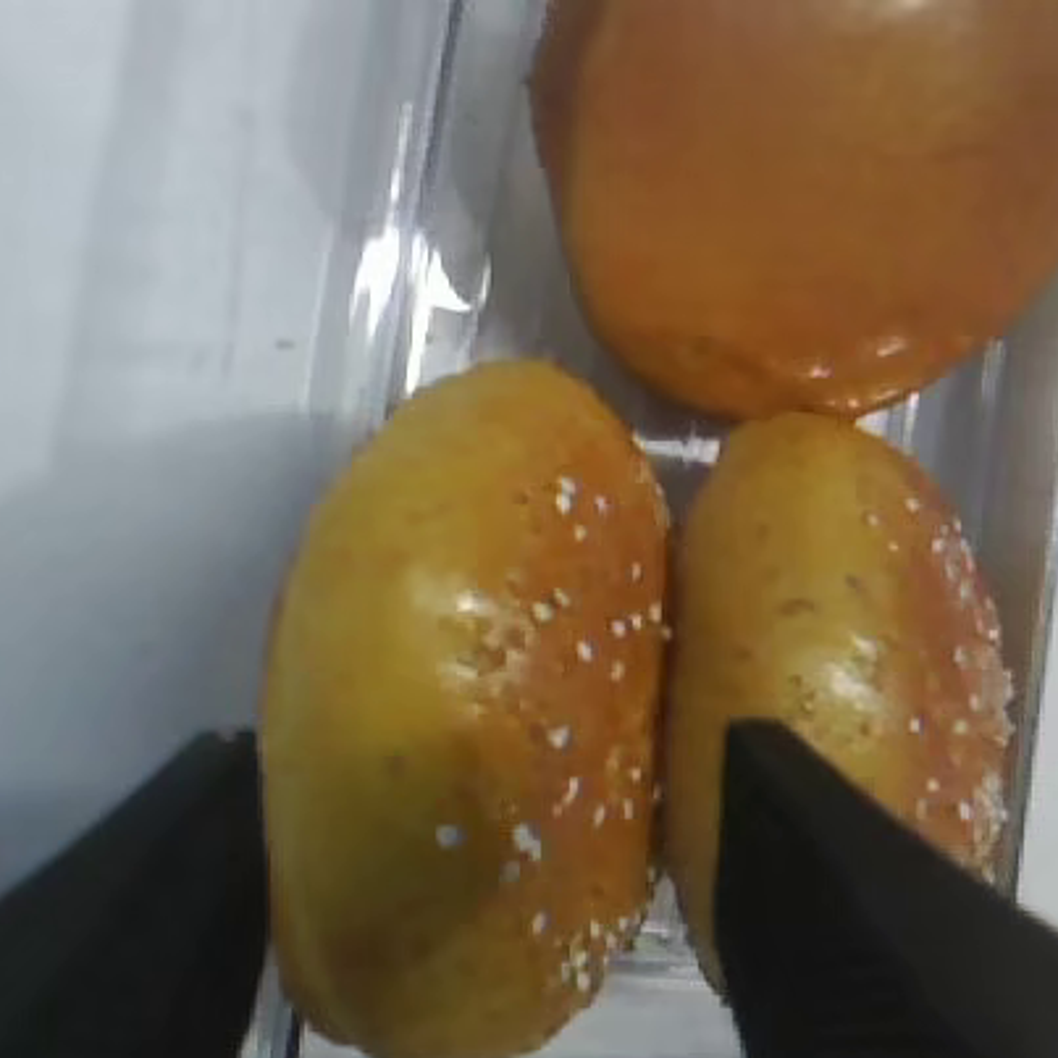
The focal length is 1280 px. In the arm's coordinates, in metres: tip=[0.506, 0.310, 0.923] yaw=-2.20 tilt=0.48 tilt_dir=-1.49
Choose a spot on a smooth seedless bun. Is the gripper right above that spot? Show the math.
Smooth seedless bun: at (836, 182)
Where the gripper would land: (432, 824)
Error right in the image ≈ 0.076 m
Error up in the image ≈ 0.080 m
Image right, in the arm's axes = (cos(yaw), sin(yaw)) = (cos(-2.20), sin(-2.20)) = (-0.589, -0.808)
Image up, in the arm's axes = (-sin(yaw), cos(yaw)) = (0.808, -0.589)
Move = error right × image right + error up × image up = 0.076 × (-0.589, -0.808) + 0.080 × (0.808, -0.589) = (0.020, -0.109) m
New position = tip + move = (0.506, 0.310) + (0.020, -0.109) = (0.526, 0.201) m
Length of the move = √(0.020² + (-0.109)²) = 0.111 m
Lined up (within 0.02 m)? 0.111 ≥ 0.02, so no
